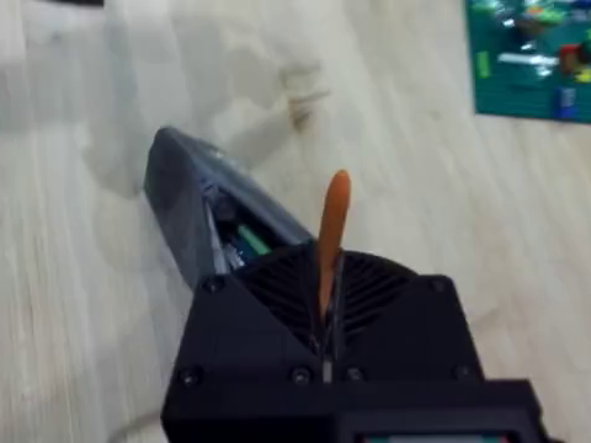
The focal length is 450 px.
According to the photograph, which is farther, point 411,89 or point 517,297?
point 411,89

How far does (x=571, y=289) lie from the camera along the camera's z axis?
0.414 m

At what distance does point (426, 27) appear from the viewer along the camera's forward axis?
1.602 feet

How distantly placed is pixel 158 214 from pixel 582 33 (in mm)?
504

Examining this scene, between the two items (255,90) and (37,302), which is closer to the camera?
(37,302)

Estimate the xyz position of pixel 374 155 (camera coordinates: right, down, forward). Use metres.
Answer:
(0.078, -0.065, 0.438)

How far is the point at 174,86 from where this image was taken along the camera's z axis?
1.450 ft

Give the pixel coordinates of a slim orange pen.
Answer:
(330, 240)

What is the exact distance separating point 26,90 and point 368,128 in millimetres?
322

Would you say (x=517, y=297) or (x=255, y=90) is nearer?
(x=517, y=297)

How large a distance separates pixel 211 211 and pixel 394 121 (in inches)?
9.00

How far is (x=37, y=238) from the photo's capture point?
391mm

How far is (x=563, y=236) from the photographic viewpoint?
42.9 centimetres

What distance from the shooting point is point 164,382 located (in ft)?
1.206

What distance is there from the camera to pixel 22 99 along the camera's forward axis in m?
0.426

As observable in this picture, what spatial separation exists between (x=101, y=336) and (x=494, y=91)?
44.5 cm

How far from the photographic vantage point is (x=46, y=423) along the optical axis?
0.354 meters

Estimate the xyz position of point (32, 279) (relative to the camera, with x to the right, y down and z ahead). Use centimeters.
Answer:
(-21.4, 4.8, 38.2)
